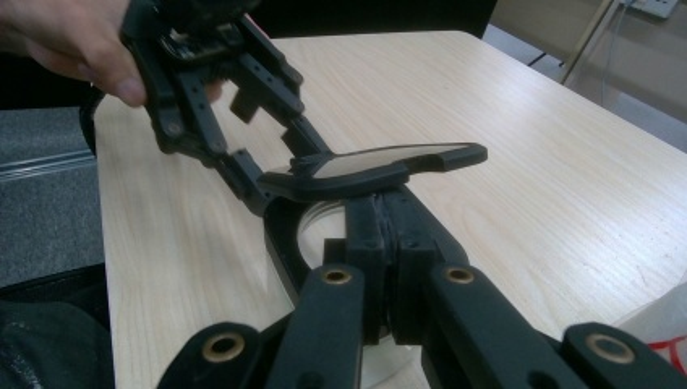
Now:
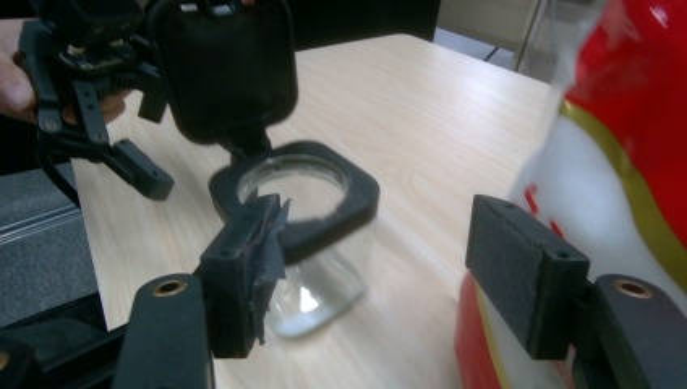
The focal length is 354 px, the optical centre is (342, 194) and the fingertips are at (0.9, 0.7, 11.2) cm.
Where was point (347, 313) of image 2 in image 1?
[387, 378]
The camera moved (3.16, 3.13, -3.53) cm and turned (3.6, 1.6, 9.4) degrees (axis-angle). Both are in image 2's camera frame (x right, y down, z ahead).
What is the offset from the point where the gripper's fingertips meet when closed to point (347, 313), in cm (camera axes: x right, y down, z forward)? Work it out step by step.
Same point in image 1: (387, 378)
Lens distortion: small
Corrected for the turn = (387, 378) rotated by (-3.6, -1.6, -9.4) degrees = (411, 397)
Shift in y = 397 - 313 = 84 px
Pixels from centre = 397 - 194 = 203 px
Depth = (focal length * move down - pixels from centre * move ahead) / shift = (354 * 3.13 - 203 * (-3.53)) / 84 = (1108.02 - (-716.59)) / 84 = 1824.61 / 84 = 21.7 cm
Right of the camera = (x - centre x) * depth / focal length = (347 - 342) * 21.7 / 354 = 0.3 cm
Down from the camera = (y - centre y) * depth / focal length = (313 - 194) * 21.7 / 354 = 7.3 cm
Offset = (right, down, depth) - fingertips = (0.3, 7.3, 21.7) - (0.9, 0.7, 11.2) = (-0.6, 6.6, 10.5) cm
Is that point where the fingertips would close? no
